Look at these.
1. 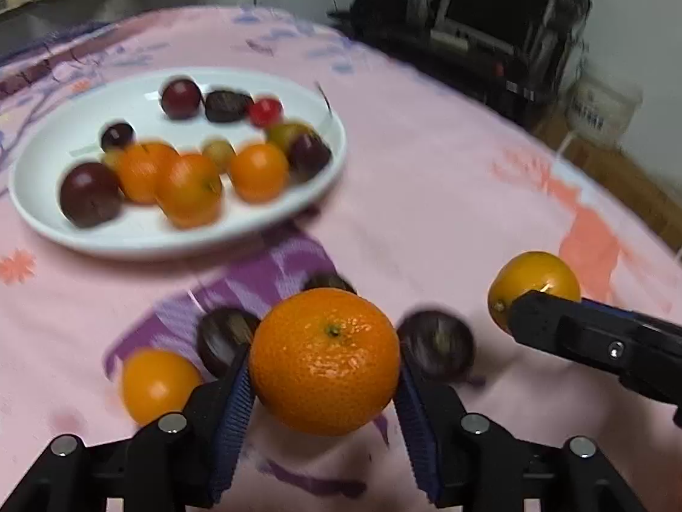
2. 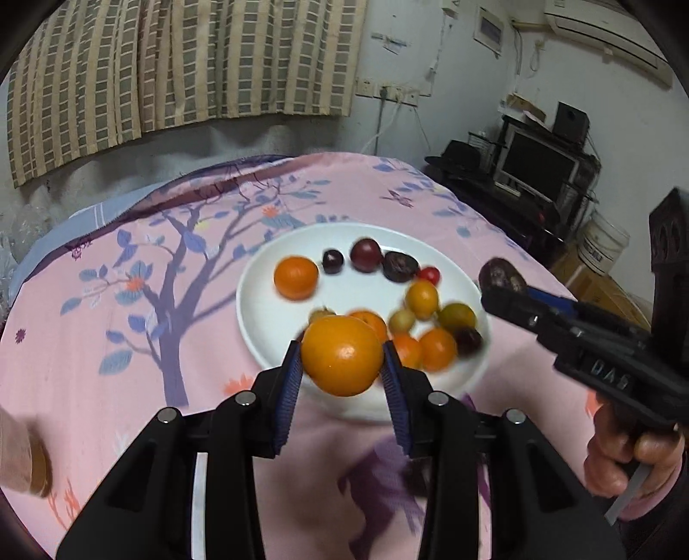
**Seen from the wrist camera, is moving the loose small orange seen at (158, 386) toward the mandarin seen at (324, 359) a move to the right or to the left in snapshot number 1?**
right

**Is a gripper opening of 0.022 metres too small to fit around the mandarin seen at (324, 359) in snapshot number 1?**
yes

